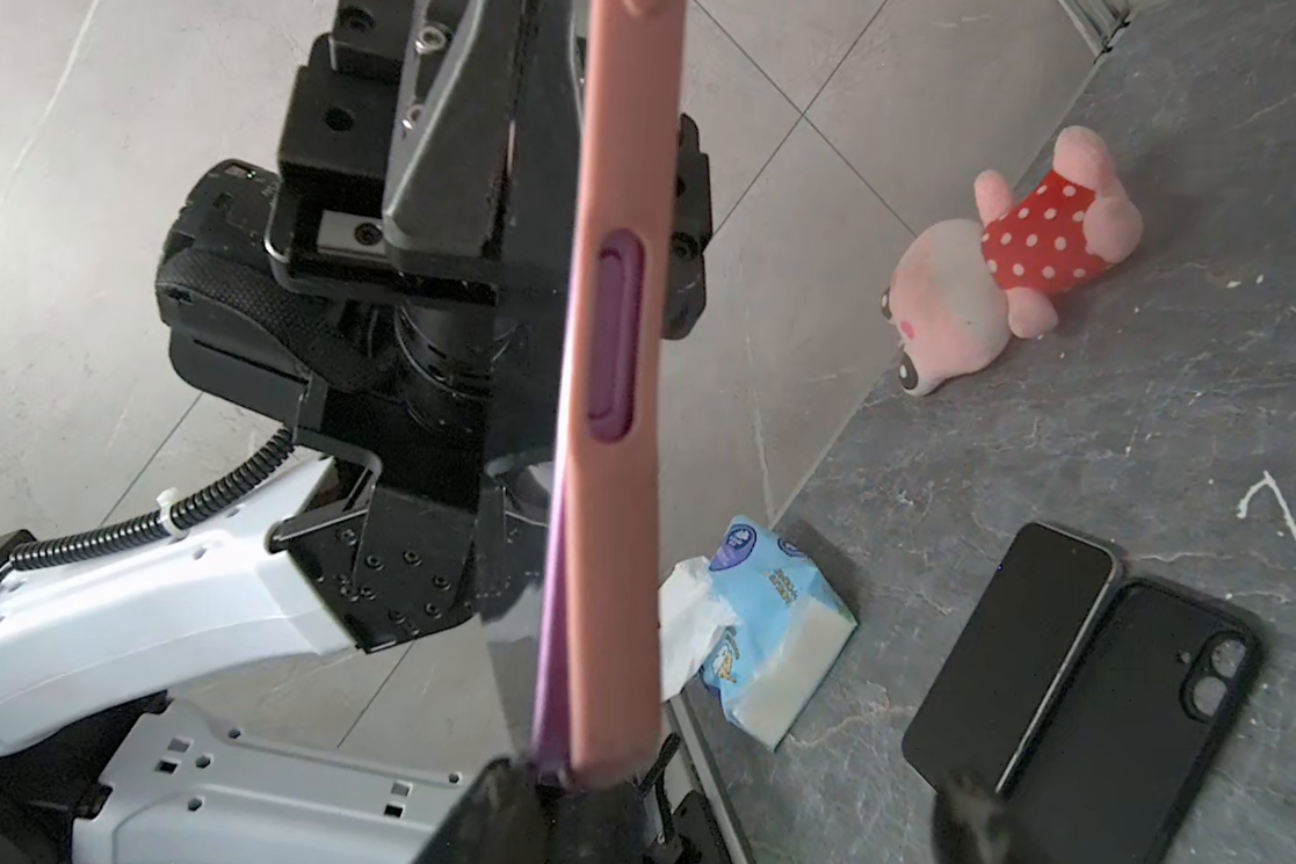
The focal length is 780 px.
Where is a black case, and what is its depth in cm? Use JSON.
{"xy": [1117, 761], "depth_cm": 34.8}
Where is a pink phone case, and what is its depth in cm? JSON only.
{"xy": [591, 466], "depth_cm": 8.3}
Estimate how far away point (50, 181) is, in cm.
54.7
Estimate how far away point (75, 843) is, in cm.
33.7
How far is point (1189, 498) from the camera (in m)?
0.399
